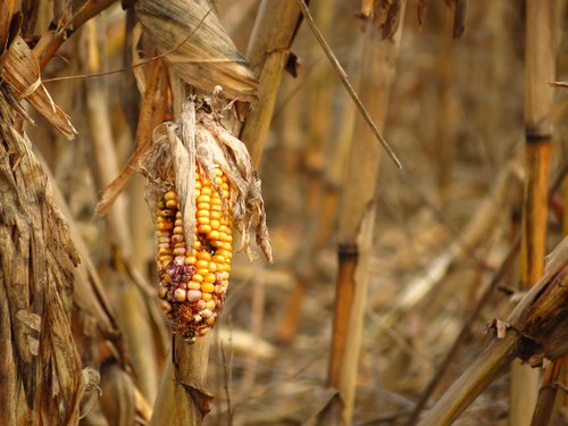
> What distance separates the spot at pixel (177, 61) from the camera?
1.12 meters.
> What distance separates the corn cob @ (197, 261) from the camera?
1.02 meters.
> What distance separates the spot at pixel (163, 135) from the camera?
1.07 meters.
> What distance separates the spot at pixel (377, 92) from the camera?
1.33 meters.
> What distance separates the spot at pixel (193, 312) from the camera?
1.02 meters.
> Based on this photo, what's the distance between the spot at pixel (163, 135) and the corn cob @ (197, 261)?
0.12 meters.
